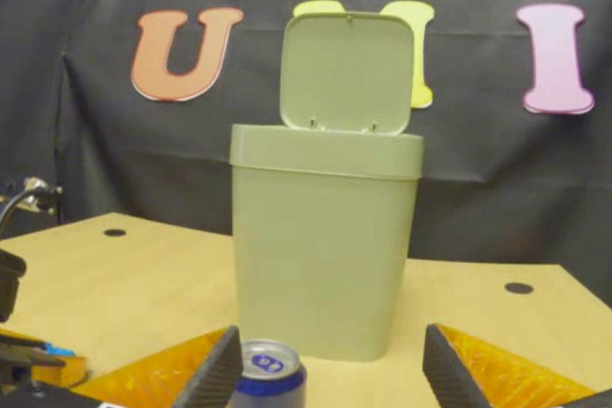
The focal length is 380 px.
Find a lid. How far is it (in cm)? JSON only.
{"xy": [349, 49], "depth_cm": 52.7}
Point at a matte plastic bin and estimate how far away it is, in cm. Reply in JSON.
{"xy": [322, 168], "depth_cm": 36.9}
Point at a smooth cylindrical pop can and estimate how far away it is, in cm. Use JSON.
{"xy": [269, 390], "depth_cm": 22.5}
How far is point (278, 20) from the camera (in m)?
0.904
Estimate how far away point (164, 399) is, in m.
0.083
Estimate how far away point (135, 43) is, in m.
0.926
